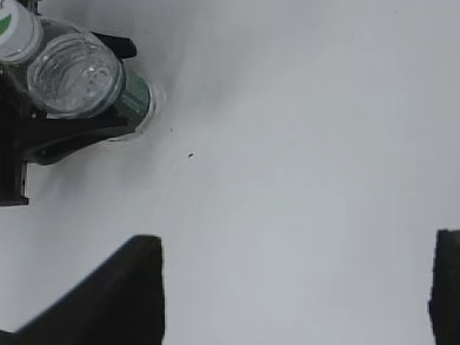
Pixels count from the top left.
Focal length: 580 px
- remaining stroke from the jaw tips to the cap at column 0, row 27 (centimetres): 21.4
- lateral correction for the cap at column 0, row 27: left
